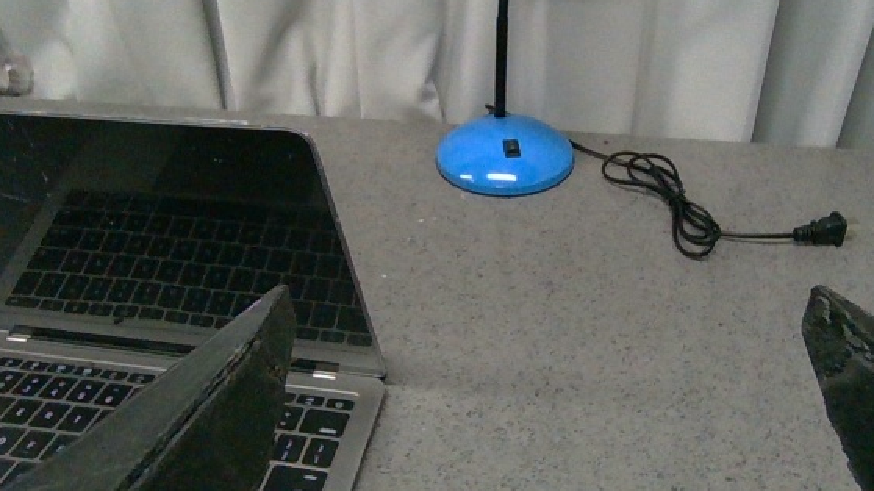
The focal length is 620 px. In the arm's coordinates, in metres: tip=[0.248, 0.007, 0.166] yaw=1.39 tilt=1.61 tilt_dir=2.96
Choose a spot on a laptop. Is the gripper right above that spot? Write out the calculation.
Laptop: pixel (158, 250)
Where the gripper would land: below the picture
Offset right in the picture ≈ -0.191 m
Offset up in the picture ≈ 0.196 m
Picture right, in the arm's axes = (cos(yaw), sin(yaw)) = (cos(1.39), sin(1.39)) = (0.180, 0.984)
Picture up, in the arm's axes = (-sin(yaw), cos(yaw)) = (-0.984, 0.180)
Move = offset right × picture right + offset up × picture up = -0.191 × (0.180, 0.984) + 0.196 × (-0.984, 0.180) = (-0.227, -0.153) m
Target = tip + move = (0.248, 0.007) + (-0.227, -0.153) = (0.021, -0.146) m
Length of the move = √((-0.227)² + (-0.153)²) = 0.274 m
Lined up (within 0.02 m)? 0.274 ≥ 0.02, so no
